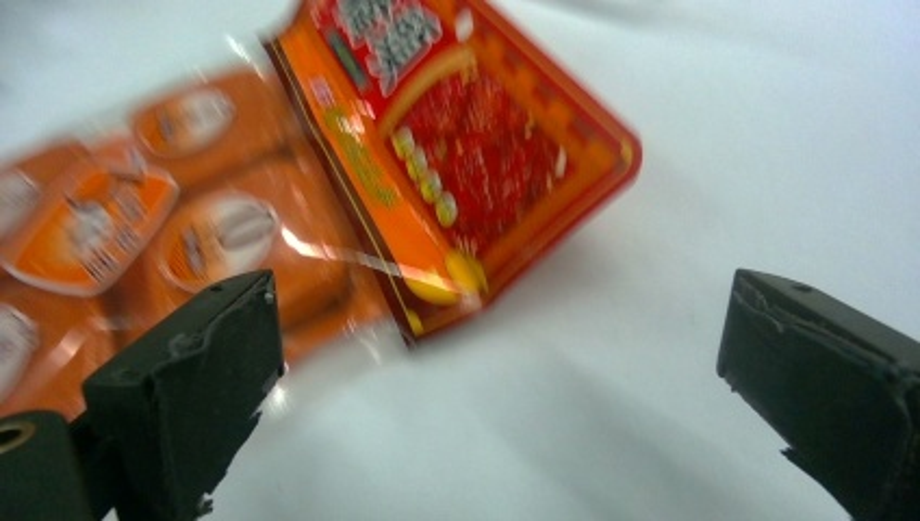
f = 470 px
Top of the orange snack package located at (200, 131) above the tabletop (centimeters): 2.6
